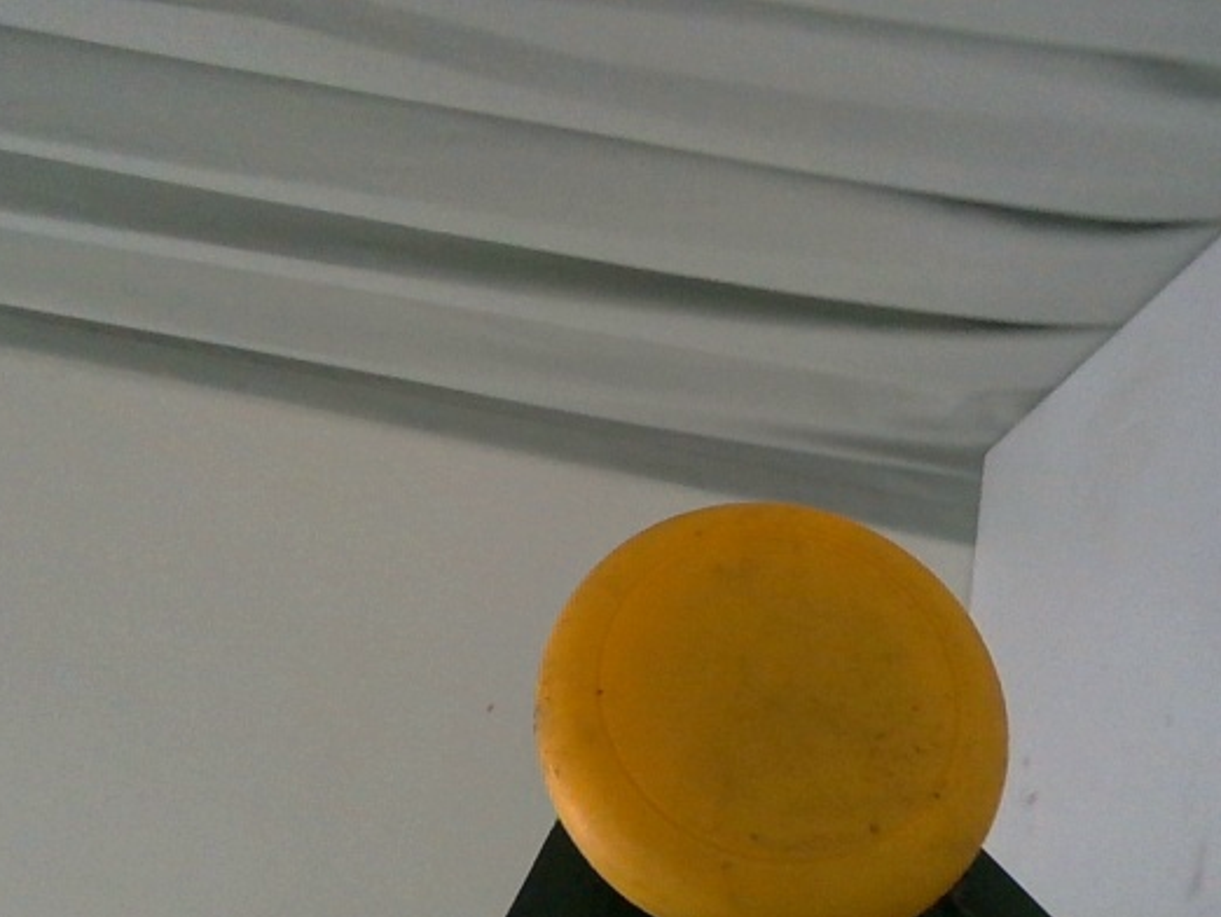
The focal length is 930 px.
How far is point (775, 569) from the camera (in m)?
0.08
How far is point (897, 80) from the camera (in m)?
0.44
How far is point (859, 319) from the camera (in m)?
0.64
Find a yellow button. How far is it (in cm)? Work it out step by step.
Position in the image: (775, 712)
Edges: (536, 727), (1004, 727)
Size in pixels = 1004 - 536 = 468 px
Actual size ≈ 3.7 cm
Distance from the camera = focal length · actual size / size in pixels = 930 · 3.7 / 468 = 7.4 cm
